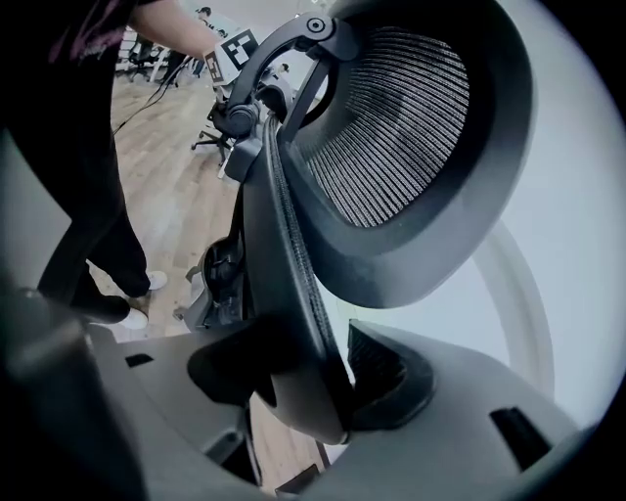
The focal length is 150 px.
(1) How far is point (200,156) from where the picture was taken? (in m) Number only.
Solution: 1.30
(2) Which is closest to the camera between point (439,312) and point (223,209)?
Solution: point (439,312)
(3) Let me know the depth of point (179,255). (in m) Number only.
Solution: 0.82
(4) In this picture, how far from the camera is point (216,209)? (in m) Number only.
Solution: 1.21
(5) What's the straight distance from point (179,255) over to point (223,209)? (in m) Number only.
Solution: 0.62
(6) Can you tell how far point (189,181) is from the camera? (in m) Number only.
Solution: 1.09
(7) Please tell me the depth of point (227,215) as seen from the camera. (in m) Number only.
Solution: 1.28
